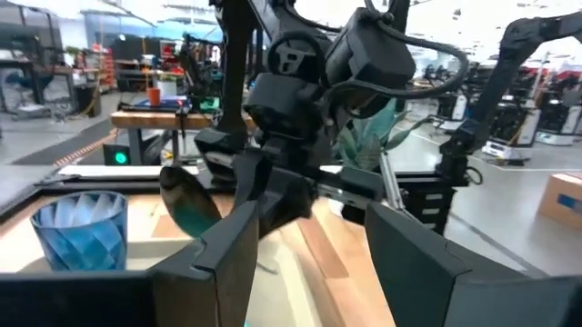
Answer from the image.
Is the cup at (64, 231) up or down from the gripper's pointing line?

down

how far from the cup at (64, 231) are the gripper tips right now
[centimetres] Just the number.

30.1

